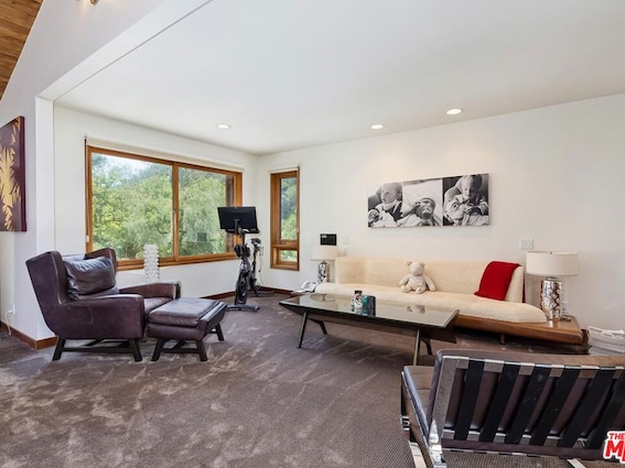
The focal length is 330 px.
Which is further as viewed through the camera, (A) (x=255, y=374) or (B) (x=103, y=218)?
(B) (x=103, y=218)

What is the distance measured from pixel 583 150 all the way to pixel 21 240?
19.8 ft

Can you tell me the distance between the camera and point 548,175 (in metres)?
3.81

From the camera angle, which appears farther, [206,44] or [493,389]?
[206,44]

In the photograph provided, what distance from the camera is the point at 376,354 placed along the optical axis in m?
3.14

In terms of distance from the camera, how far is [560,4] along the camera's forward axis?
2033mm

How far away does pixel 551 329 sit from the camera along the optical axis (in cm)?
317

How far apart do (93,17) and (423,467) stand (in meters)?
3.50

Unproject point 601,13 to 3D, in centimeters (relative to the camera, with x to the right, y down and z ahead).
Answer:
(182, -139, 212)

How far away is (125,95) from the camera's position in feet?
10.9

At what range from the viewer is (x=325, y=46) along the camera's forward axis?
8.10ft

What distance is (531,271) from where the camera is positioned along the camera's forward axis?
3.47m

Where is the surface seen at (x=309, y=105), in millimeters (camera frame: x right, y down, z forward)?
(-40, -1425, 3631)

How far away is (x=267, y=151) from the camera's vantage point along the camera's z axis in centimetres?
580

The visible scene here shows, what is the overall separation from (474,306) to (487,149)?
1.98 meters

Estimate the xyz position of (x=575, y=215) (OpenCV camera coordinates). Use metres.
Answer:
(2.88, -0.21, 3.67)

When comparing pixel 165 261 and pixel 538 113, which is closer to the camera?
pixel 538 113

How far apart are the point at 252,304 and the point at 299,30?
3.78 m

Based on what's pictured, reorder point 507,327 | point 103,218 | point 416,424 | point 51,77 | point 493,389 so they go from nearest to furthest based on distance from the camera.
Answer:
1. point 493,389
2. point 416,424
3. point 51,77
4. point 507,327
5. point 103,218

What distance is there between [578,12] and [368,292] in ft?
10.2

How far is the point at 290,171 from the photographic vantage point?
579 cm

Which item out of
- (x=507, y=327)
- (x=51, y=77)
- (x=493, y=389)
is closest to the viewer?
(x=493, y=389)

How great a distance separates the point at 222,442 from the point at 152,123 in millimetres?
3904
